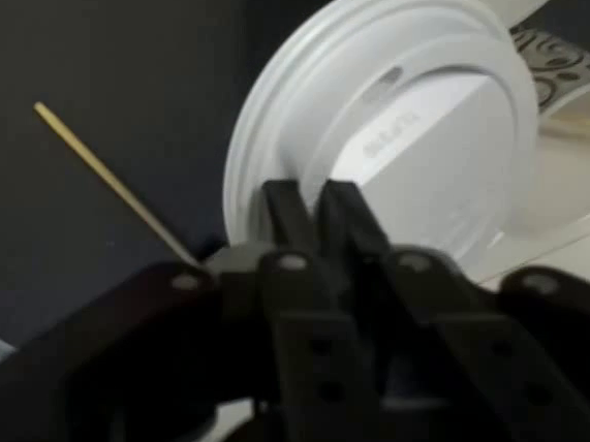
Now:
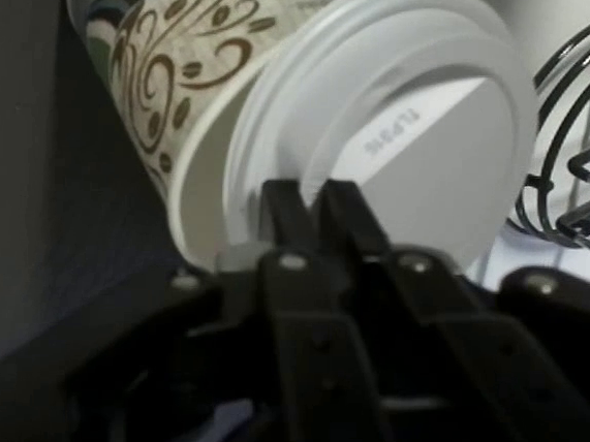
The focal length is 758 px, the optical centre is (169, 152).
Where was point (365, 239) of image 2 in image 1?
on the gripper
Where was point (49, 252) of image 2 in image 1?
[248, 58]
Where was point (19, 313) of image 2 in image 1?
[225, 113]
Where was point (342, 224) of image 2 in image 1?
on the gripper
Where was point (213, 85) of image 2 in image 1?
out of view
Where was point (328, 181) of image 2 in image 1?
moved
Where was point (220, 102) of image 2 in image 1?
out of view
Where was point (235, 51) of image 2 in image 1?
out of view
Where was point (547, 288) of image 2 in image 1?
on the gripper
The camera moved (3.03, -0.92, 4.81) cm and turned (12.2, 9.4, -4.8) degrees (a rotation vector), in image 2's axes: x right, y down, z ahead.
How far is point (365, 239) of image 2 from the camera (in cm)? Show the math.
In image 1: it moves with the camera, so can't triangulate
Depth by eye ≈ 14.0 cm
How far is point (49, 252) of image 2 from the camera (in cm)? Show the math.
In image 1: (248, 58)
Lens distortion: small
With the camera's turn undone = (248, 58) rotated by (-12.2, -9.4, 4.8) degrees = (124, 222)
Shift in x = 124 - 49 = 75 px
Pixels from centre = 124 - 169 = -45 px
Depth = (focal length · move right - pixels from centre · move ahead) / shift = (758 · 3.03 - (-45) · 4.81) / 75 = (2296.74 - (-216.45)) / 75 = 2513.19 / 75 = 33.5 cm
